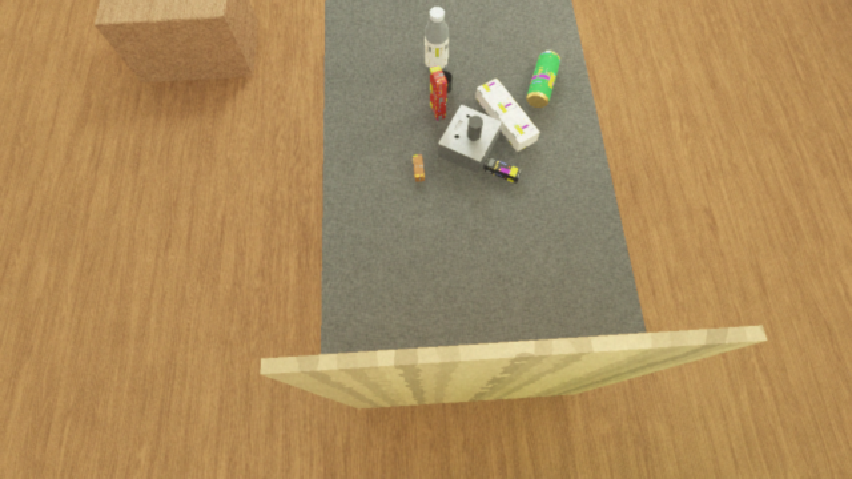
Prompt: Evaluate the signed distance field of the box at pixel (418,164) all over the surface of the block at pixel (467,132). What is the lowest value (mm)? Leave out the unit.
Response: 38

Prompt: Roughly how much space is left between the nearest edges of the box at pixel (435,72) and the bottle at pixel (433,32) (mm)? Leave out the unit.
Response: 84

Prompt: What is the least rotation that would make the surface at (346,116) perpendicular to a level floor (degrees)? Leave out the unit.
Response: 90

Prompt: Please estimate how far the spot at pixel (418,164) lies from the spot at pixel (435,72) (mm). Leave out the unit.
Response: 200

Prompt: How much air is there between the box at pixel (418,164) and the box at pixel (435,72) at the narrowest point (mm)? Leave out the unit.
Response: 110

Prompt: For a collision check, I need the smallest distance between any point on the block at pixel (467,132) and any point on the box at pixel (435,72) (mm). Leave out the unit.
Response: 31

